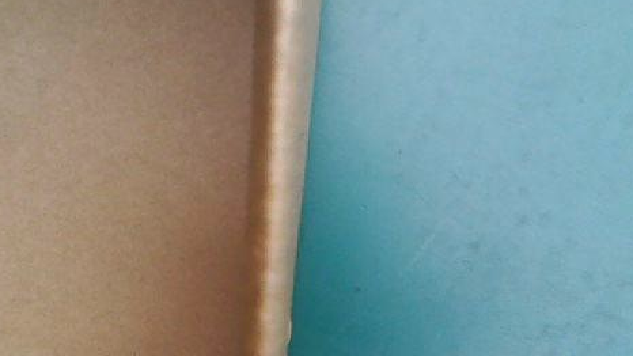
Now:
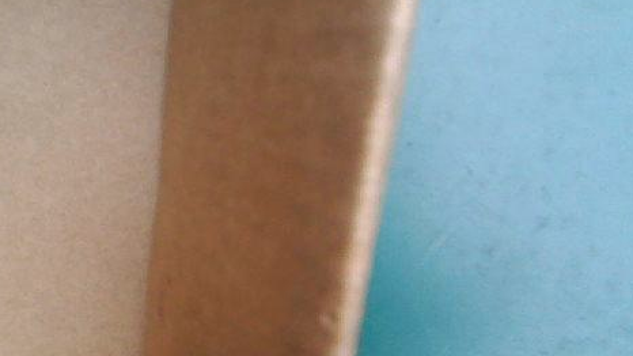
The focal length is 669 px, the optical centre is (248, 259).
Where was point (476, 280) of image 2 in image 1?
[464, 273]
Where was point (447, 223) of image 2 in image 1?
[437, 221]
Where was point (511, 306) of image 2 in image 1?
[497, 296]
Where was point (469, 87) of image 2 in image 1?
[452, 98]
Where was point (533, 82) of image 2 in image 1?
[509, 92]
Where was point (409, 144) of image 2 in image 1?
[400, 150]
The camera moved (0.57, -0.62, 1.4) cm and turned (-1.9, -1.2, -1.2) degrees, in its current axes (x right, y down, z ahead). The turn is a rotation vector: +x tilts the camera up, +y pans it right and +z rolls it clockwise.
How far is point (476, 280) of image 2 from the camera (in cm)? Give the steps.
Match in image 1: (464, 273)
Lens distortion: small
Without the rotation = (464, 273) rotated by (1.9, 1.2, 1.2) degrees = (479, 256)
Parallax in y = 256 - 280 = -24 px
Pixels from centre = 256 - 259 = -3 px
Depth = (focal length × move down - pixels from centre × move ahead) / parallax = (669 × (-0.62) - (-3) × 1.4) / (-24) = (-414.78 - (-4.2)) / (-24) = -410.58 / (-24) = 17.1 cm
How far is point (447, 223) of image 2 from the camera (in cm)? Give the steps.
Match in image 1: (437, 221)
Lens distortion: small
Without the rotation = (437, 221) rotated by (1.9, 1.2, 1.2) degrees = (454, 203)
Parallax in y = 203 - 223 = -20 px
Pixels from centre = 203 - 259 = -56 px
Depth = (focal length × move down - pixels from centre × move ahead) / parallax = (669 × (-0.62) - (-56) × 1.4) / (-20) = (-414.78 - (-78.4)) / (-20) = -336.38 / (-20) = 16.8 cm
